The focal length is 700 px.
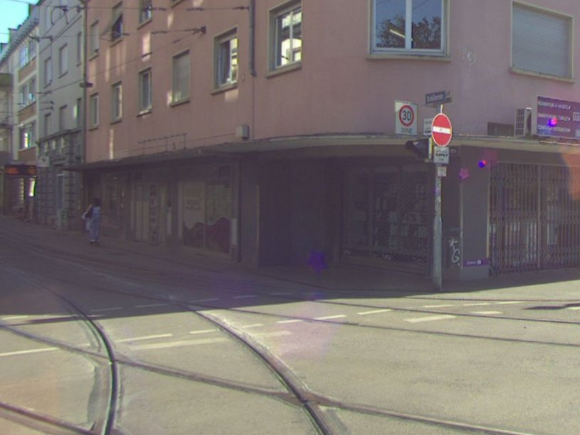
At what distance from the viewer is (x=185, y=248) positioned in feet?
70.0

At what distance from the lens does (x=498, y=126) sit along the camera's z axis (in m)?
15.4

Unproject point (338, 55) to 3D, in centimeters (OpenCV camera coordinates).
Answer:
(105, -331, 1494)

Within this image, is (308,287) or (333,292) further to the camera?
(308,287)

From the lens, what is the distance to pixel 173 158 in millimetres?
23586

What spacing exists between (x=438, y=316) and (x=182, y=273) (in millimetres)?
7166

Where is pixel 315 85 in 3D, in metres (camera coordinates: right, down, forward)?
(0.58, -2.77, 15.42)

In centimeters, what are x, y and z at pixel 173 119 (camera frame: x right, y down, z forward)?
(-368, -307, 2367)

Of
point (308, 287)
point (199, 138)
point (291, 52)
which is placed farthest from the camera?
point (199, 138)

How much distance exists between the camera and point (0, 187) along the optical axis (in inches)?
2430

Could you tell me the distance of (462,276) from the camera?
14.3 m

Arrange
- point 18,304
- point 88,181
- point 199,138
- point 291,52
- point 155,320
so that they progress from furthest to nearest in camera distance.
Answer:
1. point 88,181
2. point 199,138
3. point 291,52
4. point 18,304
5. point 155,320

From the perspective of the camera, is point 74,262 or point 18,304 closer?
point 18,304

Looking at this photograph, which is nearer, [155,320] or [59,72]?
[155,320]

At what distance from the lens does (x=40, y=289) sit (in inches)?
496

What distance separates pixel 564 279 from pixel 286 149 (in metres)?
6.89

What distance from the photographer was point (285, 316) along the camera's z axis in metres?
9.10

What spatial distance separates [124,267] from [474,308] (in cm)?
925

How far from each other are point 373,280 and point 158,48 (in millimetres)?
14455

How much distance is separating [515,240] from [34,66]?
36.8 metres

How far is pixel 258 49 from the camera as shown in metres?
17.9

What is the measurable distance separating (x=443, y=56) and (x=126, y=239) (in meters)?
14.7

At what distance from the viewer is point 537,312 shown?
8937 millimetres
